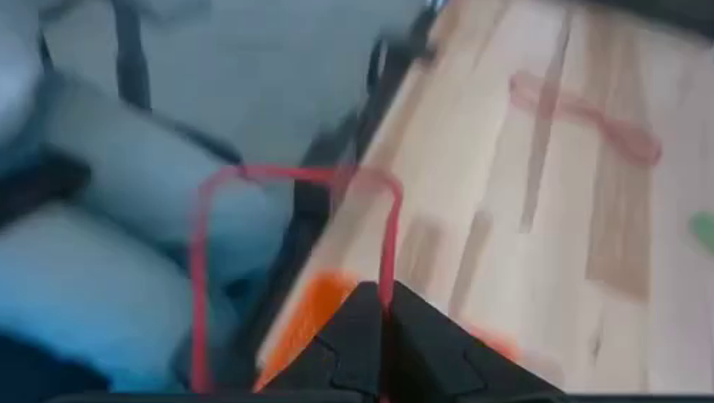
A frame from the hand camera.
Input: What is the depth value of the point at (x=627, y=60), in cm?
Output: Approximately 52.5 centimeters
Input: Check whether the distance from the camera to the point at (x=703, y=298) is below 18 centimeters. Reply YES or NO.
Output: NO
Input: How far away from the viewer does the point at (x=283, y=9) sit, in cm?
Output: Approximately 49.6 centimeters
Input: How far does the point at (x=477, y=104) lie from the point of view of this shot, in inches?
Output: Approximately 17.5 inches
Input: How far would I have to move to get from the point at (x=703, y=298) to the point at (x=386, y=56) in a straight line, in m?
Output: Approximately 0.335 meters
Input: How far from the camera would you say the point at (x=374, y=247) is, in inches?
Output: Approximately 13.0 inches
